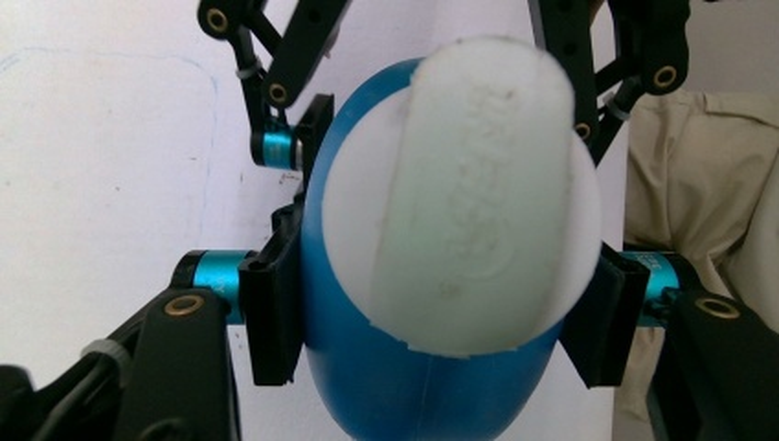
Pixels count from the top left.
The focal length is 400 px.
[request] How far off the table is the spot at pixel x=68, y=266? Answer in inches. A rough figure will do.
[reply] 0 inches
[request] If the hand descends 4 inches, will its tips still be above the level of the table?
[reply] Yes
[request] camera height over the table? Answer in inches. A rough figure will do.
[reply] 11 inches
